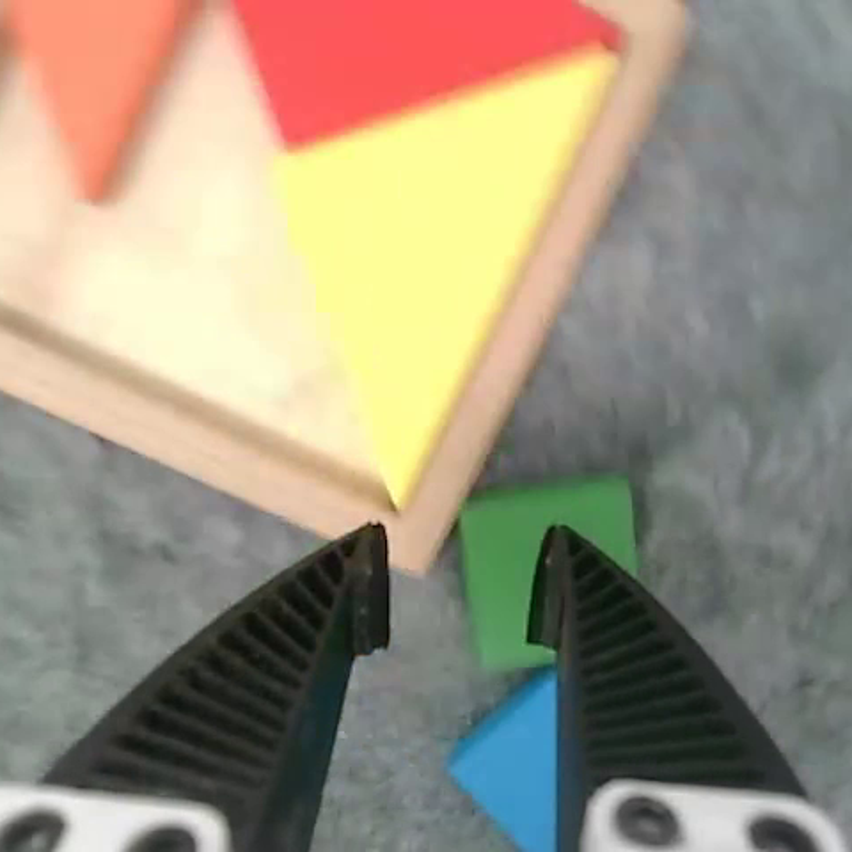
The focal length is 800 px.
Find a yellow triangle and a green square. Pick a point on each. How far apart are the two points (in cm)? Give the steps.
Yellow triangle: at (416, 212), depth ≈ 15.2 cm
Green square: at (506, 522), depth ≈ 16.2 cm
Gap across the image ≈ 6.3 cm
Depth gap = 16.2 - 15.2 = 1.0 cm
Total distance = sqrt(gap across the image^2 + depth gap^2) = sqrt(6.3^2 + 1.0^2) = 6.4 cm
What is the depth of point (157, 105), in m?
0.149
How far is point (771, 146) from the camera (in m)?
0.167
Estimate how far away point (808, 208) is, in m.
0.169
